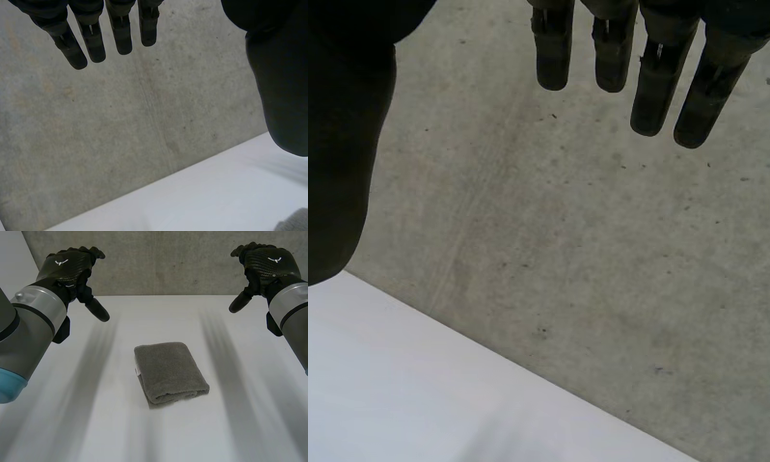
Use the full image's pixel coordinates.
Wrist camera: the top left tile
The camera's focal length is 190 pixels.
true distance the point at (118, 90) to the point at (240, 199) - 19.4 inches
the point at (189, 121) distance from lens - 28.8 inches
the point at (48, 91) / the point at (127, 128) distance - 11.2 inches
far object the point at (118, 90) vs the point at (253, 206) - the point at (118, 90)
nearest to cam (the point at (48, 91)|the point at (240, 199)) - the point at (240, 199)
